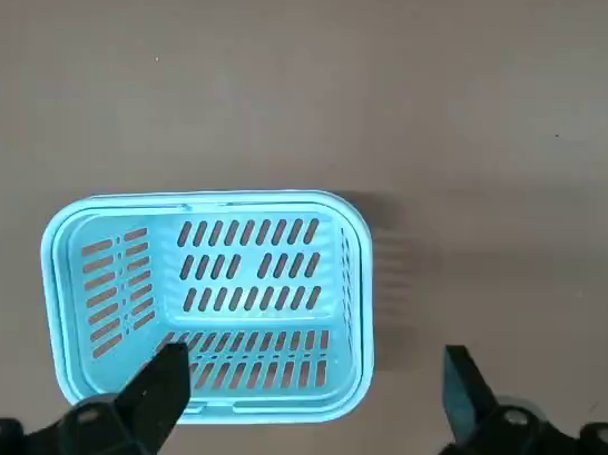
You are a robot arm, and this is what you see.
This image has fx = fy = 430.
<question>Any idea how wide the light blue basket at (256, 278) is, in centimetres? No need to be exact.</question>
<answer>32 cm</answer>
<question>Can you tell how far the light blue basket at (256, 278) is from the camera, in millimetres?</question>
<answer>602 mm</answer>
